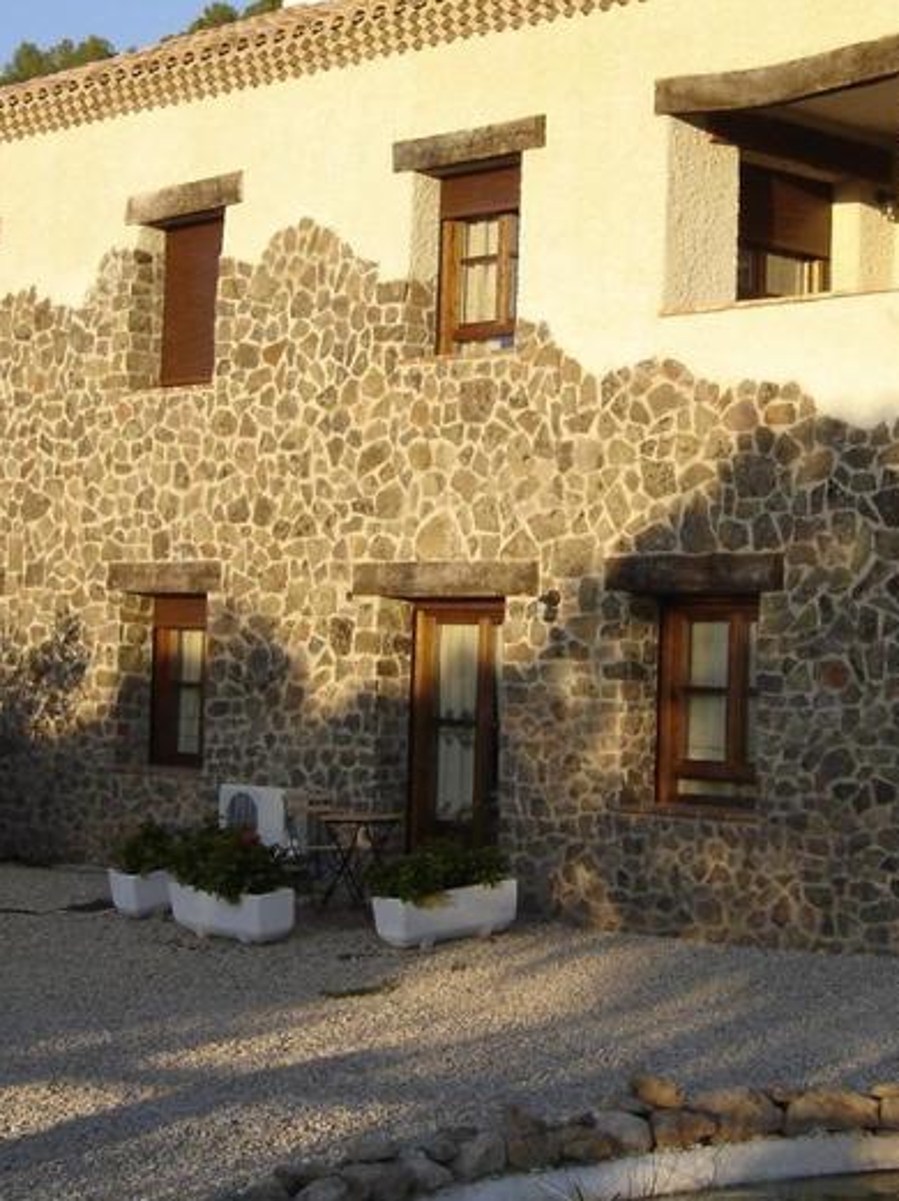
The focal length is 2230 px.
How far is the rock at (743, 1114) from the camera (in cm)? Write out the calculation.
Endpoints: (693, 1110), (779, 1103)
True span ≈ 29.7 cm
Span in the image = sqrt((779 - 693)^2 + (1110 - 1103)^2) = 86 px
Depth = focal length * true span / span in the image = 2230 * 29.7 / 86 = 770.1 cm
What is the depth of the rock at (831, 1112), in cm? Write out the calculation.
Endpoints: (785, 1109), (878, 1108)
True span ≈ 32.2 cm
Span in the image = sqrt((878 - 785)^2 + (1109 - 1108)^2) = 93 px
Depth = focal length * true span / span in the image = 2230 * 32.2 / 93 = 772.1 cm
